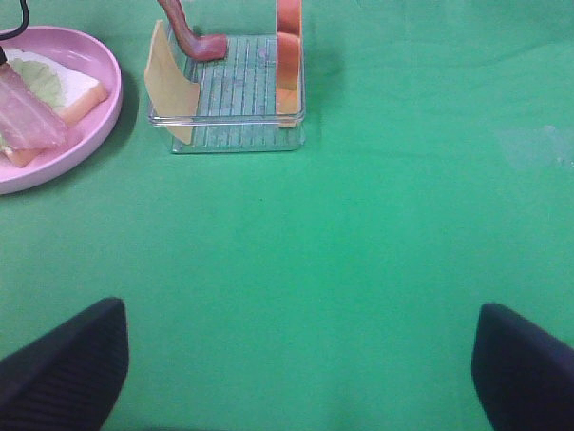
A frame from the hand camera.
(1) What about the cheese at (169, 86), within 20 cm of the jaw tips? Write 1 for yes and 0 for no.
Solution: 0
